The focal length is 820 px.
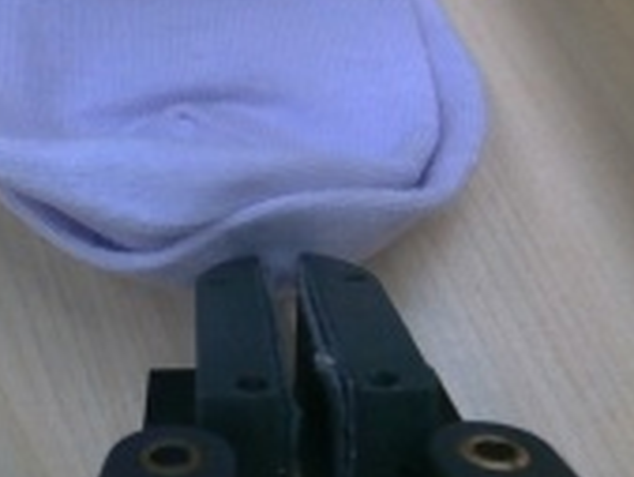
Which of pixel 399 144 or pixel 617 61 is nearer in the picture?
pixel 399 144

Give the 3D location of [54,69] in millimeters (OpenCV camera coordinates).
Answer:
(-40, -26, 121)

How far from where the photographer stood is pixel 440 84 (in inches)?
4.73

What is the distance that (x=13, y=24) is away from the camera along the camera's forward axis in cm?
12.5

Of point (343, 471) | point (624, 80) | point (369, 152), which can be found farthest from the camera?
point (624, 80)

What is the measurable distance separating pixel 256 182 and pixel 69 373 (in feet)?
0.135

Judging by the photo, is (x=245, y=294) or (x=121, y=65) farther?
(x=121, y=65)

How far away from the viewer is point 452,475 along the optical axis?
0.066 m

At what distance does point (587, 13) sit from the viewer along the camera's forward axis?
15.1 centimetres

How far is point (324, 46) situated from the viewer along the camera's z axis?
124mm

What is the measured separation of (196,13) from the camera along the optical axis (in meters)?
0.130

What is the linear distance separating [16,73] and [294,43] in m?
0.042

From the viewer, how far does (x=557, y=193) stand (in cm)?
13.3

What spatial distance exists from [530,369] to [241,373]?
0.058 m

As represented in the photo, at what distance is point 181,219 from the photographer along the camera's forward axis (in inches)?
3.73

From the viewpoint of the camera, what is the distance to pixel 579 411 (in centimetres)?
11.7

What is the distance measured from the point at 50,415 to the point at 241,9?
69mm

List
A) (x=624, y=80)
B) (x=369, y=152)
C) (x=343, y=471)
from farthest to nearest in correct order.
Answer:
1. (x=624, y=80)
2. (x=369, y=152)
3. (x=343, y=471)

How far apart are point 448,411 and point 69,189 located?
0.164 ft

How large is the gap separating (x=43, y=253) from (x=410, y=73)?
0.199 feet

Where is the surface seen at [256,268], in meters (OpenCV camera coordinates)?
(-0.007, 0.003, 0.092)

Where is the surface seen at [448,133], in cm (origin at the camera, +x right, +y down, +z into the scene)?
(1.8, -1.4, 11.7)

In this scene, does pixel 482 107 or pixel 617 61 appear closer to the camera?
pixel 482 107
